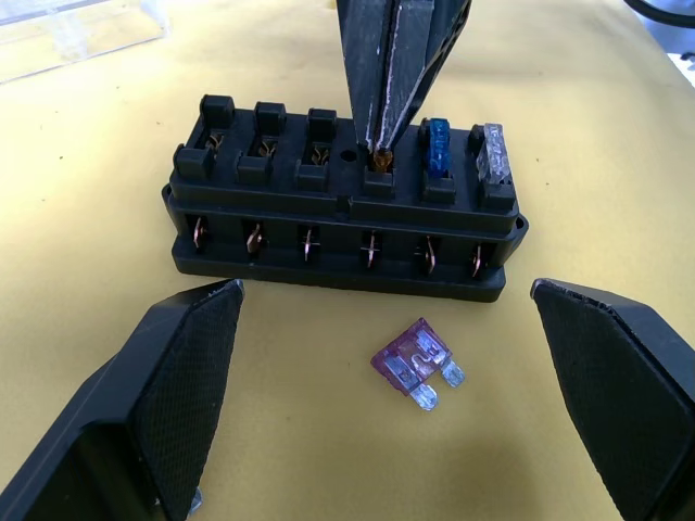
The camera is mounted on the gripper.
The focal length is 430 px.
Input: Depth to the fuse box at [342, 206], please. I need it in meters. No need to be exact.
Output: 0.11 meters
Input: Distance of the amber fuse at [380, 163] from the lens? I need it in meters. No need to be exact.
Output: 0.11 meters
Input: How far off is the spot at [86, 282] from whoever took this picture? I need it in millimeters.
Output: 123 millimeters
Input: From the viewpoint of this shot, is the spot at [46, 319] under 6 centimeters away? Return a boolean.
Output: false
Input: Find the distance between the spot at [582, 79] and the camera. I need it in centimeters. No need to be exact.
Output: 20 centimeters
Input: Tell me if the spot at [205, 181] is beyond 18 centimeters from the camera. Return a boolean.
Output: false
